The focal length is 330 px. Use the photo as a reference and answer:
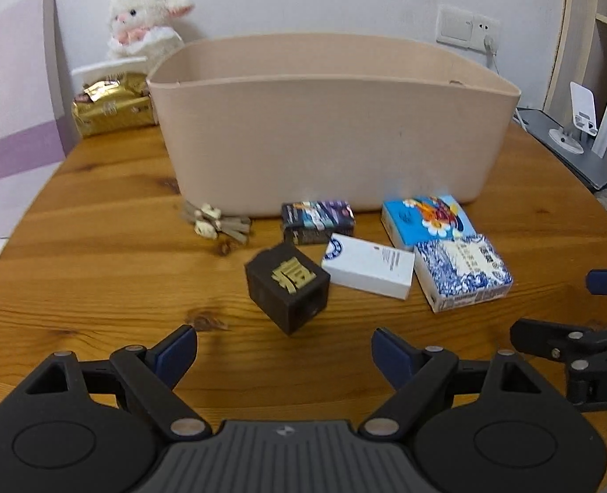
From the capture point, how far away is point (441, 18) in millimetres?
533

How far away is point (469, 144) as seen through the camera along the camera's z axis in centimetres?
22.3

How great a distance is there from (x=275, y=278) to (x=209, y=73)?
27.1 centimetres

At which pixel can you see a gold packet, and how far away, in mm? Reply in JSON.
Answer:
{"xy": [112, 105], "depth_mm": 379}

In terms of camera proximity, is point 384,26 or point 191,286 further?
point 384,26

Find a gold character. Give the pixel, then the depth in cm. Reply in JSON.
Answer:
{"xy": [289, 285], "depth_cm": 17.9}

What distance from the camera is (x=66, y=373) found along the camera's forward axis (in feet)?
0.230

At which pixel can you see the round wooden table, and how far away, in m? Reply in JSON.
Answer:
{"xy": [86, 273], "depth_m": 0.221}

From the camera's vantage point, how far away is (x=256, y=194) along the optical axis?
0.234m

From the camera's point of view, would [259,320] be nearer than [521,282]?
Yes

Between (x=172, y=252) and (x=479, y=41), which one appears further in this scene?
(x=479, y=41)

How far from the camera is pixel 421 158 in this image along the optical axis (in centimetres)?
22.6

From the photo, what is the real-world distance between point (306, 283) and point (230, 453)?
0.132m

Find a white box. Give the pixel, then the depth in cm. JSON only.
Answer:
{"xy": [368, 267], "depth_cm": 21.1}

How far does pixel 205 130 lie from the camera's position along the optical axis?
0.629ft

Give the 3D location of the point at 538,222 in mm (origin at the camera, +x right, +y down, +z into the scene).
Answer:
(243, -26, 277)

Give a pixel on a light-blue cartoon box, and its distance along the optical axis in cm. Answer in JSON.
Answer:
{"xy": [426, 222], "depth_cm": 23.3}

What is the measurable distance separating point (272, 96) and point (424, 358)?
157mm

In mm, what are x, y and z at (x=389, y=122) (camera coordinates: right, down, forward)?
(57, -81, 200)

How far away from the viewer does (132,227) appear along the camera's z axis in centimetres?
25.9

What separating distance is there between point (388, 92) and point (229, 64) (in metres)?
0.226

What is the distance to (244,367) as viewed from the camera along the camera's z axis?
17.6cm

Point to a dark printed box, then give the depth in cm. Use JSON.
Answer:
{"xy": [318, 221], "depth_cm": 23.0}
